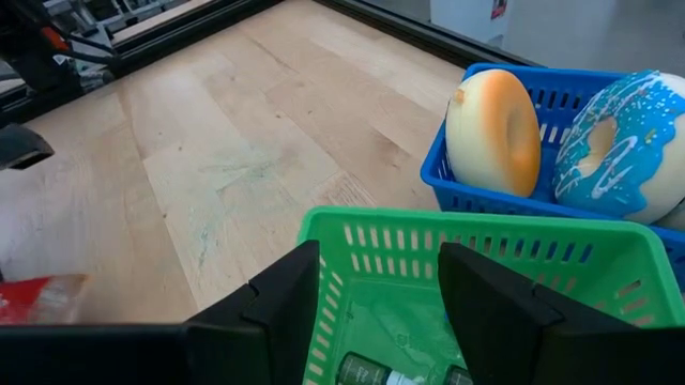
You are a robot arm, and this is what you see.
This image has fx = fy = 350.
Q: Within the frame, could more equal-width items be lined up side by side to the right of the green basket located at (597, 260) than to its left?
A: no
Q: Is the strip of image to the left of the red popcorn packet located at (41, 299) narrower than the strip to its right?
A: yes
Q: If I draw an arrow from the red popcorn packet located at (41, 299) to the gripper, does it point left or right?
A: right
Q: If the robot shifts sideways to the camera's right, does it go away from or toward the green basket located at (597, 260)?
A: toward
